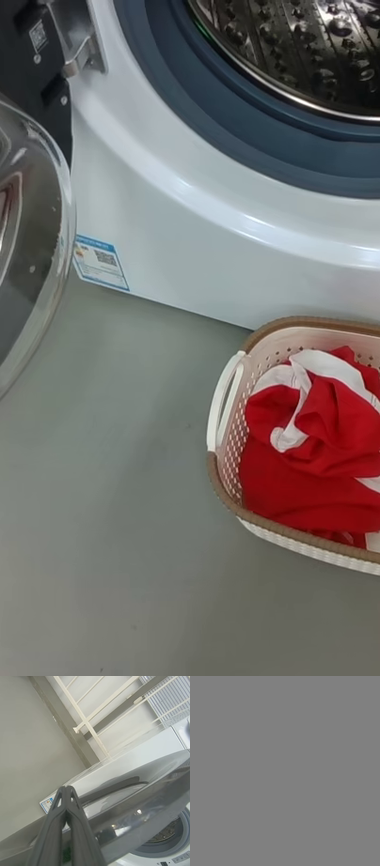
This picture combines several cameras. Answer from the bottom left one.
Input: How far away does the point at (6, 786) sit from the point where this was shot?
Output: Close to 23.2 inches.
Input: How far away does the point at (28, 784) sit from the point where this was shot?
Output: Close to 28.4 inches.
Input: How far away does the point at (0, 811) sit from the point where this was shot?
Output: Close to 20.7 inches.
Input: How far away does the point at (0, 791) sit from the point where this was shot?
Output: Close to 21.8 inches.
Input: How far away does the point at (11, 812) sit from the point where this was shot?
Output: Close to 22.6 inches.
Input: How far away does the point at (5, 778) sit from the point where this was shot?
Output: Close to 23.5 inches.
